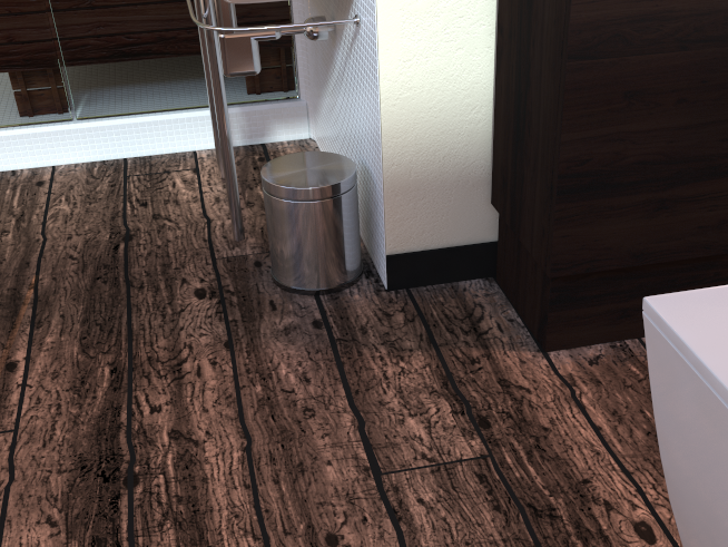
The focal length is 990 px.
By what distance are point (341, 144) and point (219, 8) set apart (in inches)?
19.2

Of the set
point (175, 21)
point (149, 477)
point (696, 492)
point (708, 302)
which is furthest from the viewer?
point (175, 21)

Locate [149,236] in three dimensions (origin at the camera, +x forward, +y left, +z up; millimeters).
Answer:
(2589, 559, 96)

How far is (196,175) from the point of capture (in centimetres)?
293

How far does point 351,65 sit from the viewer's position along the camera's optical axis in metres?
2.29

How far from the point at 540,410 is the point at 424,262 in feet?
1.71

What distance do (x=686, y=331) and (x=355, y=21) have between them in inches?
53.9

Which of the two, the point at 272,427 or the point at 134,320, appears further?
the point at 134,320

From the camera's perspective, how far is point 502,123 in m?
2.05

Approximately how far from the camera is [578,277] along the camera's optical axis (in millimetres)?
1958

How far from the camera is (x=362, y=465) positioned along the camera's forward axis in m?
1.77

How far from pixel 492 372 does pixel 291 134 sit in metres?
1.40

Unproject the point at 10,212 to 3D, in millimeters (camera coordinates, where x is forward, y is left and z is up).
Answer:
(2753, 977, 169)

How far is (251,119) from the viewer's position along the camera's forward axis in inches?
121

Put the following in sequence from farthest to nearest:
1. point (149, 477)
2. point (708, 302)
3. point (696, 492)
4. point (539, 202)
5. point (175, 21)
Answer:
1. point (175, 21)
2. point (539, 202)
3. point (149, 477)
4. point (696, 492)
5. point (708, 302)

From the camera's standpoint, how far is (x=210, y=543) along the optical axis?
163 centimetres

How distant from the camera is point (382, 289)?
7.57 feet

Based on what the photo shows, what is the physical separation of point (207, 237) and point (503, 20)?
1009mm

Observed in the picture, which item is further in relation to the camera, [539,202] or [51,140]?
[51,140]

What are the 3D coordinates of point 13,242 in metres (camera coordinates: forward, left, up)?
(2.59, 0.91, 0.08)

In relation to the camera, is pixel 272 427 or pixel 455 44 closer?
pixel 272 427

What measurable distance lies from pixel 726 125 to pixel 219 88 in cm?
109

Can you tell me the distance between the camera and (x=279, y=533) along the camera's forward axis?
1639mm
